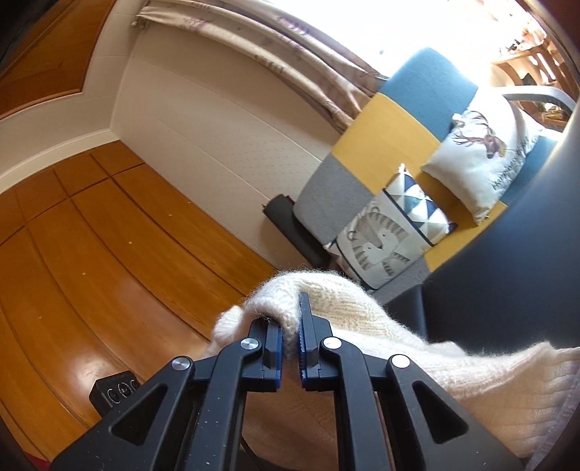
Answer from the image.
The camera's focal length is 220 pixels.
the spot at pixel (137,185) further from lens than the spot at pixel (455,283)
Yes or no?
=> Yes
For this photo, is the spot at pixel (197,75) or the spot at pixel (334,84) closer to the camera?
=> The spot at pixel (334,84)
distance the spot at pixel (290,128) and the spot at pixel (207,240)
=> Approximately 90.9 centimetres
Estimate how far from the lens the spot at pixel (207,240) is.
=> Approximately 147.9 centimetres
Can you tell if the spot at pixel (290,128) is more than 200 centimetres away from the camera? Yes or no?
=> No
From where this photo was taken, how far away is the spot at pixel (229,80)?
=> Approximately 106.4 centimetres
